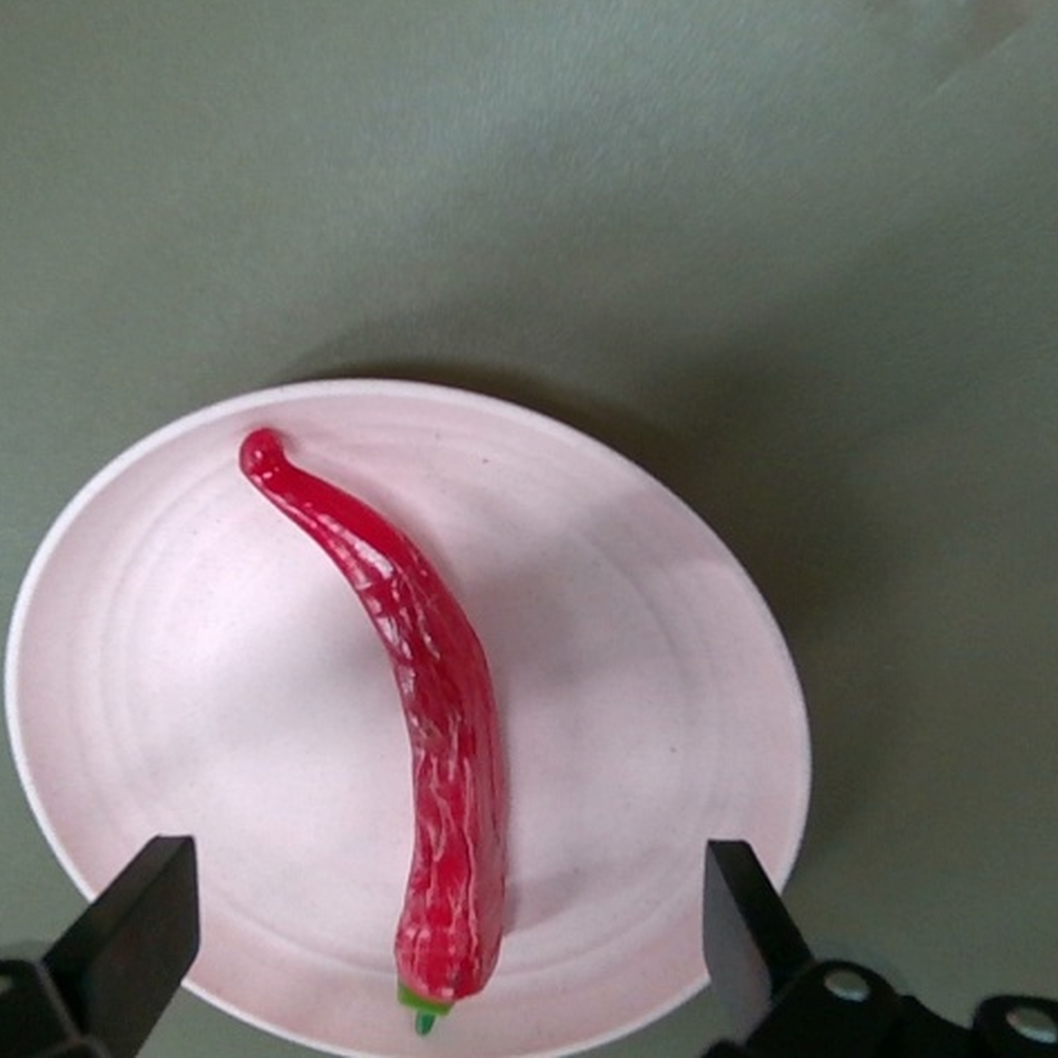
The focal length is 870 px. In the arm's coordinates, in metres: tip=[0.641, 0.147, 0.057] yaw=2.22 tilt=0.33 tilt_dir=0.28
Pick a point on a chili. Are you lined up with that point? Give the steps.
Chili: at (454, 731)
Going straight down, the gripper lands at: (492, 705)
Error right in the image ≈ -0.009 m
Error up in the image ≈ -0.003 m
Image right, in the arm's axes = (cos(yaw), sin(yaw)) = (cos(2.22), sin(2.22)) = (-0.605, 0.797)
Image up, in the arm's axes = (-sin(yaw), cos(yaw)) = (-0.797, -0.605)
Move = error right · image right + error up · image up = -0.009 · (-0.605, 0.797) + (-0.003) · (-0.797, -0.605) = (0.008, -0.005) m
Target = tip + move = (0.641, 0.147) + (0.008, -0.005) = (0.649, 0.142) m
Distance to move = √(0.008² + (-0.005)²) = 0.009 m
Lined up (within 0.02 m)? 0.009 < 0.02, so yes
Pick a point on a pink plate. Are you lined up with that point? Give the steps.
Pink plate: at (188, 657)
Going straight down, the gripper lands at: (492, 705)
Error right in the image ≈ -0.081 m
Error up in the image ≈ 0.005 m
Image right, in the arm's axes = (cos(yaw), sin(yaw)) = (cos(2.22), sin(2.22)) = (-0.605, 0.797)
Image up, in the arm's axes = (-sin(yaw), cos(yaw)) = (-0.797, -0.605)
Move = error right · image right + error up · image up = -0.081 · (-0.605, 0.797) + 0.005 · (-0.797, -0.605) = (0.045, -0.068) m
Target = tip + move = (0.641, 0.147) + (0.045, -0.068) = (0.686, 0.079) m
Distance to move = √(0.045² + (-0.068)²) = 0.082 m
Lined up (within 0.02 m)? 0.082 ≥ 0.02, so no
